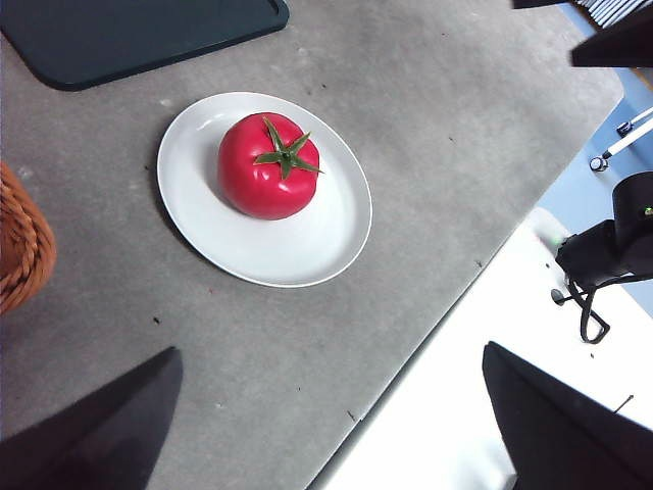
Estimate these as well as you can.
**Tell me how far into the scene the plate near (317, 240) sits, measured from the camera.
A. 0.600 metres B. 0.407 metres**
B.

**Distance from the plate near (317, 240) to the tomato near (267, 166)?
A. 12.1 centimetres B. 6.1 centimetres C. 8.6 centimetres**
C.

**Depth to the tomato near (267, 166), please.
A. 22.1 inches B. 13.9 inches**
B.

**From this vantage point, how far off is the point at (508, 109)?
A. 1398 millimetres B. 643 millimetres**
B.

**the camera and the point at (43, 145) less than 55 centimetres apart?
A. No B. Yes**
B.

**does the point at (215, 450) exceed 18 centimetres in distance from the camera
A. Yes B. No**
A.

